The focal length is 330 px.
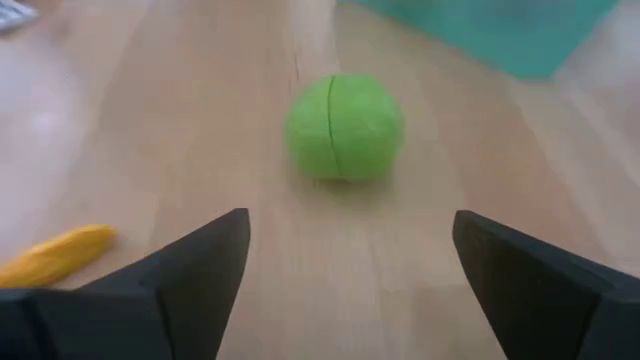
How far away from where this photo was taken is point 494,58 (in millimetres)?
199

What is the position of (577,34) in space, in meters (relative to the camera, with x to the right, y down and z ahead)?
(0.143, -0.079, 0.178)

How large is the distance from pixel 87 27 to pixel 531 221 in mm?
304

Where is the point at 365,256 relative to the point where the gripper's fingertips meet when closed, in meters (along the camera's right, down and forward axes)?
(0.008, 0.014, 0.023)

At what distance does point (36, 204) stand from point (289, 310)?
0.127 metres

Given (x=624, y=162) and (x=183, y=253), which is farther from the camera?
(x=624, y=162)

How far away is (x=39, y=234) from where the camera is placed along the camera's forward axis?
0.451 ft

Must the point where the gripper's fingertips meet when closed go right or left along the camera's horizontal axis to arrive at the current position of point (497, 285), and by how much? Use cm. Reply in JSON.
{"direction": "right", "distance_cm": 3.6}

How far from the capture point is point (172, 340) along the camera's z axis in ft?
0.212

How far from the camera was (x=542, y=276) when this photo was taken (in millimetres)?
69

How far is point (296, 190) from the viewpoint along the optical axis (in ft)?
0.495

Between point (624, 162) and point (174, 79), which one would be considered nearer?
point (624, 162)

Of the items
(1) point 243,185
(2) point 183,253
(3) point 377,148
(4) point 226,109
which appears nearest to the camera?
(2) point 183,253

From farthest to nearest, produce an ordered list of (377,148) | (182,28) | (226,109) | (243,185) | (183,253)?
(182,28), (226,109), (243,185), (377,148), (183,253)

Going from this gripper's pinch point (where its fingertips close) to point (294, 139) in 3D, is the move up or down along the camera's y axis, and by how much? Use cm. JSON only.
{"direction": "up", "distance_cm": 3.4}

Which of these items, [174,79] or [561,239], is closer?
[561,239]

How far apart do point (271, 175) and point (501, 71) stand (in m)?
0.158

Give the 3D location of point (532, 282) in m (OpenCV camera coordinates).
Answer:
(0.048, 0.024, 0.072)

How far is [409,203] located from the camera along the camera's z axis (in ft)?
0.482

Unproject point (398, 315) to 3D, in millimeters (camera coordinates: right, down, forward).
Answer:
(29, 51, 119)

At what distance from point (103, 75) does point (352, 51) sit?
0.520ft

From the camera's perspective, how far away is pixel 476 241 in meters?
0.092

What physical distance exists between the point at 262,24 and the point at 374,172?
15.7 cm

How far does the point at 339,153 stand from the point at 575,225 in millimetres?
109

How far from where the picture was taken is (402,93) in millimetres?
190

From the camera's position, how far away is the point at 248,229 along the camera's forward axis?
0.361 ft

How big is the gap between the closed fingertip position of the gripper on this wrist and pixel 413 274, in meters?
0.038
